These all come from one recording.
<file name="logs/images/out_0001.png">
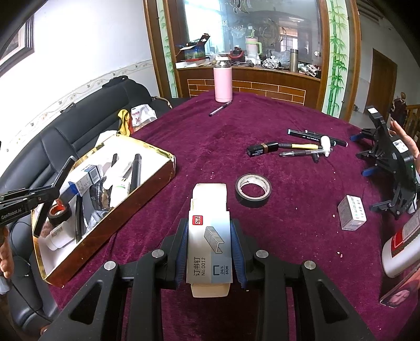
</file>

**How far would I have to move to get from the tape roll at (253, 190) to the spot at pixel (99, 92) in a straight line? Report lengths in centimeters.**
139.2

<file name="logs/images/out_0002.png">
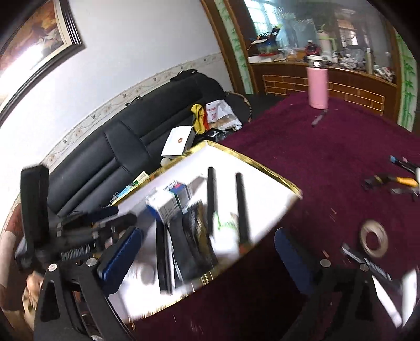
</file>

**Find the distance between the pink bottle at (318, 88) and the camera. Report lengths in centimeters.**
35.2

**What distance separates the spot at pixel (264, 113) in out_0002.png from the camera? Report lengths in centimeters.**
45.3

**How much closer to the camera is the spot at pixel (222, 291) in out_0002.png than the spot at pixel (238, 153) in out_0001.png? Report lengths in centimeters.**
16.7

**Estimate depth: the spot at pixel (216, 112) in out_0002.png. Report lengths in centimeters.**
106.1

